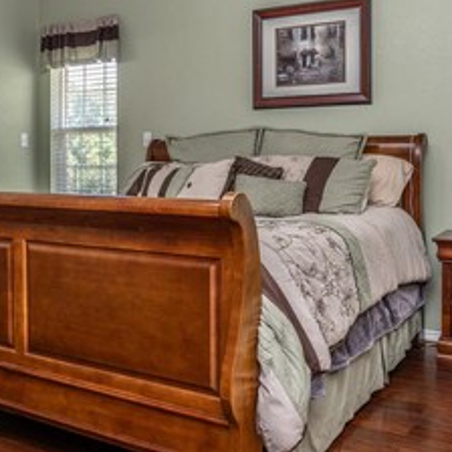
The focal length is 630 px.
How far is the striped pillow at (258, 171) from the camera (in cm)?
372.1
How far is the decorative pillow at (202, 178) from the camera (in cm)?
374.8
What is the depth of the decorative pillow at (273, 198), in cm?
346.3
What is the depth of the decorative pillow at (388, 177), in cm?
372.7
